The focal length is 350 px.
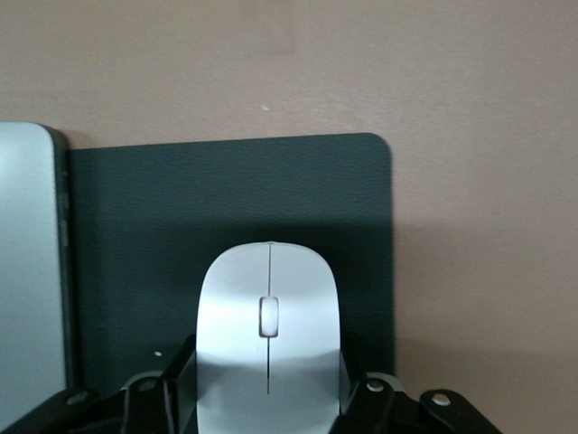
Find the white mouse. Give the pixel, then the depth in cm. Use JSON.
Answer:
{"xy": [267, 334], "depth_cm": 12.7}

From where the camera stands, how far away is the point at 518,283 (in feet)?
0.507

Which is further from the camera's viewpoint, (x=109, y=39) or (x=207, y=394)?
(x=109, y=39)

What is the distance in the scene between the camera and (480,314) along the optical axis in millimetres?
156

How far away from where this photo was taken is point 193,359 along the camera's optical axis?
5.48 inches

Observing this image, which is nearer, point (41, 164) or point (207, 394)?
point (207, 394)

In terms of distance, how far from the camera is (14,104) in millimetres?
159

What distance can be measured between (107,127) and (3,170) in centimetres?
4.7

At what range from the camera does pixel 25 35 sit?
0.513 feet

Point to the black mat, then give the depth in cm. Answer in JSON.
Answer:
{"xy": [227, 198], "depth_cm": 15.6}

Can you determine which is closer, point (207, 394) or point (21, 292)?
point (207, 394)

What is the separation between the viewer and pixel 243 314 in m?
0.129

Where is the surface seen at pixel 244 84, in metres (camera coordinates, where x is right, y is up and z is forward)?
(-0.021, 0.060, 0.153)

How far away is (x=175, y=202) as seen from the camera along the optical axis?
15.7cm

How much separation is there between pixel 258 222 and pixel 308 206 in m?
0.023

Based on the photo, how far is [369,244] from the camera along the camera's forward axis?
154 mm

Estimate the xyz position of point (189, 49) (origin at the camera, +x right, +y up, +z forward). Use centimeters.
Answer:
(-4.5, 7.6, 15.3)

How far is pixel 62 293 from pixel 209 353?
7.9 cm

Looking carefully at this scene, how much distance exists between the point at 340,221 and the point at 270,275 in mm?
41
